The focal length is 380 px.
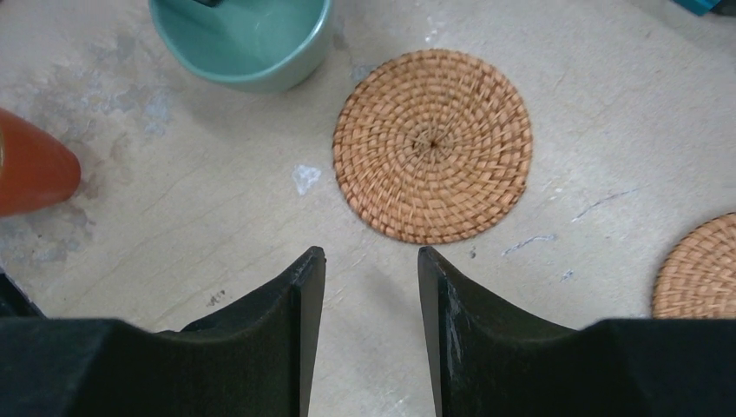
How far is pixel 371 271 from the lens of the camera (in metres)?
0.208

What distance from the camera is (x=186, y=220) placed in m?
0.228

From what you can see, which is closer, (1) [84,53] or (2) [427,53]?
(2) [427,53]

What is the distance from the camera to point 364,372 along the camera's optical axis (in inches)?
8.05

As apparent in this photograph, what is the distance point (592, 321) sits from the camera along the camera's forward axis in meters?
0.188

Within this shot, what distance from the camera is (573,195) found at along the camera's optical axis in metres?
0.194

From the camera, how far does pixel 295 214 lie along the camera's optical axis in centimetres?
21.7

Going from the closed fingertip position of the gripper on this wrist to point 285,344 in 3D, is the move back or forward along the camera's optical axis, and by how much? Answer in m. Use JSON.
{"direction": "back", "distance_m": 0.066}

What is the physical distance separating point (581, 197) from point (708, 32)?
0.342 ft

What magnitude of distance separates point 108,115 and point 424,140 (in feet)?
0.674

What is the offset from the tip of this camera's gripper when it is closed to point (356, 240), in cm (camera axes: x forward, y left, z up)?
(6.1, 0.9, 0.1)

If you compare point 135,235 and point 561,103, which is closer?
point 561,103

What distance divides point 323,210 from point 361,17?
115 mm

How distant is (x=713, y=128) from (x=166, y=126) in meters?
0.304

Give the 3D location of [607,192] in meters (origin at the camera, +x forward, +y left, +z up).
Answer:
(0.191, -0.119, 0.012)

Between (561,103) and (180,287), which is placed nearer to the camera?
(561,103)

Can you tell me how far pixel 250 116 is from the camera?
0.226m

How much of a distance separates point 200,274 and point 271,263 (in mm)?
45

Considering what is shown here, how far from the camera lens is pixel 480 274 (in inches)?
7.82

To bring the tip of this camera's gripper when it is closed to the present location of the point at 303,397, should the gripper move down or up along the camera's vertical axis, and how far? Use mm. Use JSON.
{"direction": "down", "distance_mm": 35}

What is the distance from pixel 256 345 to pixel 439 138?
0.526 feet

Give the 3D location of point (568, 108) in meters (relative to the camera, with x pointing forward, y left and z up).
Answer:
(0.197, -0.102, 0.056)

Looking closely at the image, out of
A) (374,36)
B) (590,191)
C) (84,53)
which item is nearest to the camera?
(590,191)

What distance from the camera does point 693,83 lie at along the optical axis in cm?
18.9

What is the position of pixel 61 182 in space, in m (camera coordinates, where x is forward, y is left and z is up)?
(0.226, 0.191, 0.020)

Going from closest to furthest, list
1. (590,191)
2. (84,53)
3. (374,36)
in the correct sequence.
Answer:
1. (590,191)
2. (374,36)
3. (84,53)

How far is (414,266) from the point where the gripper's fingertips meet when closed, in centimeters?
6.0
